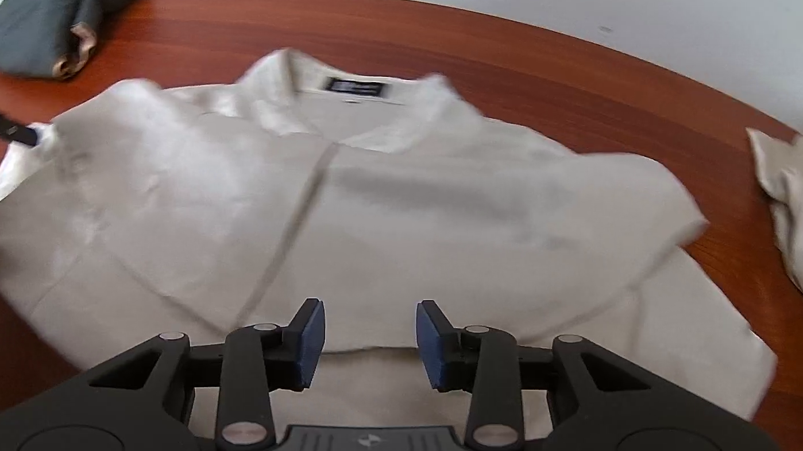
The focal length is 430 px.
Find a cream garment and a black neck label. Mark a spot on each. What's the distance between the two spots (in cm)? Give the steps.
Cream garment: at (199, 210), depth ≈ 28.4 cm
Black neck label: at (336, 84), depth ≈ 36.6 cm
Difference across the image ≈ 14.2 cm
Depth difference = 36.6 − 28.4 = 8.2 cm
Straight-line distance = √(difference across the image² + depth difference²) = √(14.2² + 8.2²) = 16.4 cm
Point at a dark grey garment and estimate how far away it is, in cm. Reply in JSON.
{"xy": [42, 32], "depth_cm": 40.7}
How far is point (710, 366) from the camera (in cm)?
19.0
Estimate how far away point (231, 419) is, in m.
0.060
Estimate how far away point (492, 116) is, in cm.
33.6
